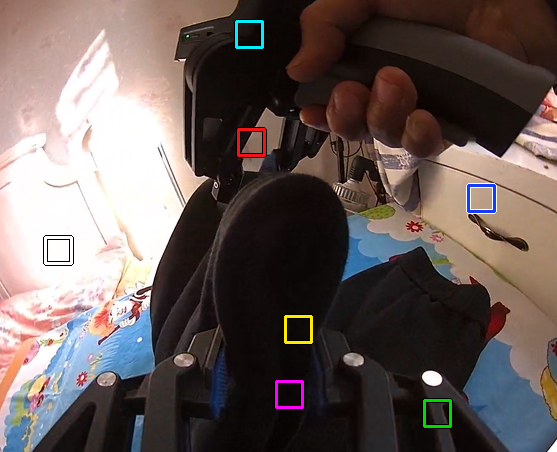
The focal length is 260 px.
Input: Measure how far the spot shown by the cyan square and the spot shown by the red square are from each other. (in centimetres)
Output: 83.1 cm
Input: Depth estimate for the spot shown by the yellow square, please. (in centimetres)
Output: 8.0 cm
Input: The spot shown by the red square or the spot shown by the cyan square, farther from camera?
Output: the spot shown by the red square
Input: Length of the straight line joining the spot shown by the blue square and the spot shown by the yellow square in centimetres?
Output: 39.1 cm
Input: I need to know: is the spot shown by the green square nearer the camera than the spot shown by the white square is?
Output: yes
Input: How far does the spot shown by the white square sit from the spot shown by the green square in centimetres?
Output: 124.1 cm
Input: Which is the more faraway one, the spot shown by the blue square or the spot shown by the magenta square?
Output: the spot shown by the blue square
